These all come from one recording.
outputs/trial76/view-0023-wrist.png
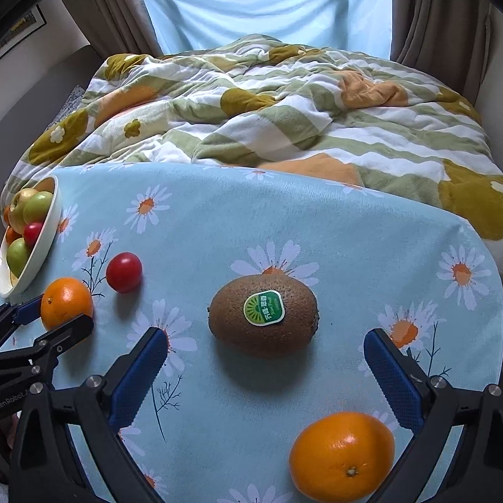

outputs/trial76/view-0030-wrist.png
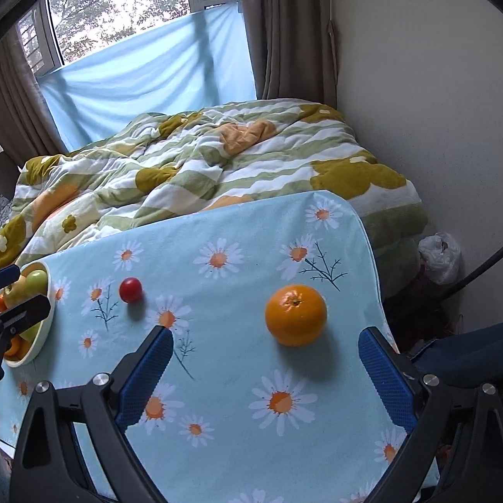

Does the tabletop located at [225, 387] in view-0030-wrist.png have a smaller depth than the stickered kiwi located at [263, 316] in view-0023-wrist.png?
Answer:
no
